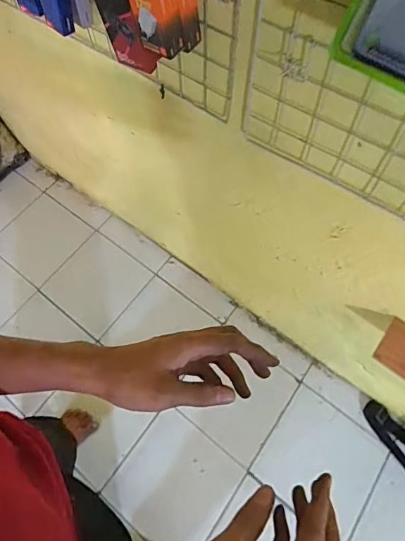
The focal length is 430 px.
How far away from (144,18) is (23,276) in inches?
49.45

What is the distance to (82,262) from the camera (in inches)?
63.36

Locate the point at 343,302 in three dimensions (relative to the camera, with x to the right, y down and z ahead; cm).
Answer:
(31.9, 6.7, 99.7)

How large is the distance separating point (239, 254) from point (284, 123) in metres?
0.56

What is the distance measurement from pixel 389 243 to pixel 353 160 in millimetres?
185

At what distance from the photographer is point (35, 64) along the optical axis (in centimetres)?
120.3

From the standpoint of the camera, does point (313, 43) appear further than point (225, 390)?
Yes

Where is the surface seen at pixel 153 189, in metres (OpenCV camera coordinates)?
(-0.140, -0.236, 1.195)

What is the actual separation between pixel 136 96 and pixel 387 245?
0.56 m

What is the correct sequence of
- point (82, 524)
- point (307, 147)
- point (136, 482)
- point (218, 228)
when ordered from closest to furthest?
point (82, 524) → point (307, 147) → point (218, 228) → point (136, 482)

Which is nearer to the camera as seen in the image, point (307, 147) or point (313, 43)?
point (313, 43)

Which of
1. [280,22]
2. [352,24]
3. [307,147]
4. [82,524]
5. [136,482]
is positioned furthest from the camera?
[136,482]

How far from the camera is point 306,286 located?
1070 mm

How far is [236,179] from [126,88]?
0.30m

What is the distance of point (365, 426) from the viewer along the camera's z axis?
138.1 centimetres

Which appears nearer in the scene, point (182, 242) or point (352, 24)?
point (352, 24)

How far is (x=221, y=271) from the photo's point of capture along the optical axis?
1354mm

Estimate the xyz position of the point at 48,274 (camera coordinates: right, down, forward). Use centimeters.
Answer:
(-57.9, 0.6, 160.3)

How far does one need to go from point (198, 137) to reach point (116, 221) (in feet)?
2.83

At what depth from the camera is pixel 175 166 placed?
0.99 metres

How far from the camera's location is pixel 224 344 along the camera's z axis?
15.25 inches

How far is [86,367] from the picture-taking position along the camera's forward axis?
376 mm

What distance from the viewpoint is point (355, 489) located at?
132.4cm
